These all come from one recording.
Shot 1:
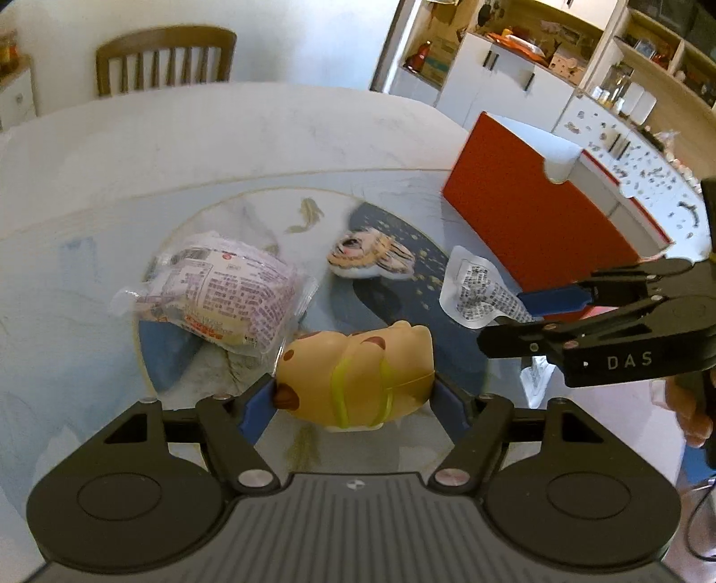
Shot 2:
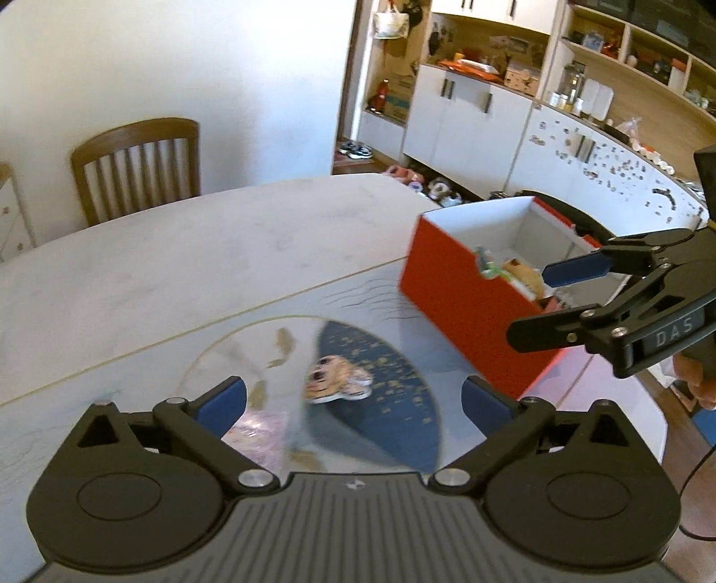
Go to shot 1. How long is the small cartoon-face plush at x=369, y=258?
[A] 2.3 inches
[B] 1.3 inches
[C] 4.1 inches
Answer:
A
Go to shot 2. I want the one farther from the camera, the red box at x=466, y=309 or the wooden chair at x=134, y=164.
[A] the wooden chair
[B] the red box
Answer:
A
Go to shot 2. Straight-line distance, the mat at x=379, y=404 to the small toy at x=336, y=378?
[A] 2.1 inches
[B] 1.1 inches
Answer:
A
